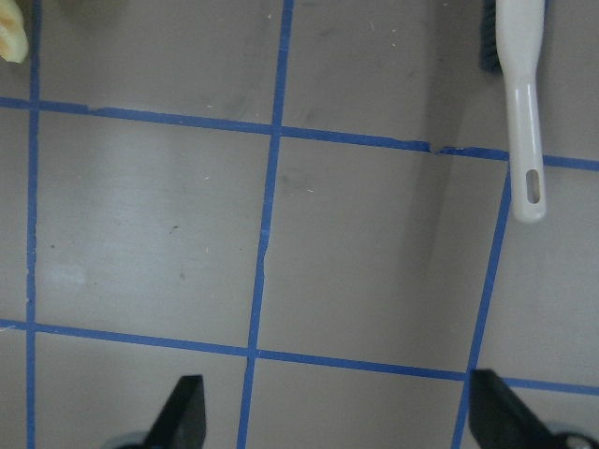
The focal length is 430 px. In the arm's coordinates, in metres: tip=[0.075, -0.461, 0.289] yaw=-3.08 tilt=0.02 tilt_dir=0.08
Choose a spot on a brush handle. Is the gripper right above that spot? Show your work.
Brush handle: at (518, 27)
Spot straight below the gripper: (321, 252)
Error right in the picture ≈ 0.165 m
Error up in the picture ≈ 0.197 m
Picture right, in the arm's axes = (cos(yaw), sin(yaw)) = (cos(-3.08), sin(-3.08)) = (-0.998, -0.062)
Picture up, in the arm's axes = (-sin(yaw), cos(yaw)) = (0.062, -0.998)
Move = error right · picture right + error up · picture up = 0.165 · (-0.998, -0.062) + 0.197 · (0.062, -0.998) = (-0.152, -0.207) m
New position = tip + move = (0.075, -0.461) + (-0.152, -0.207) = (-0.077, -0.668) m
Distance to move = √((-0.152)² + (-0.207)²) = 0.257 m
Lined up (within 0.02 m)? 0.257 ≥ 0.02, so no
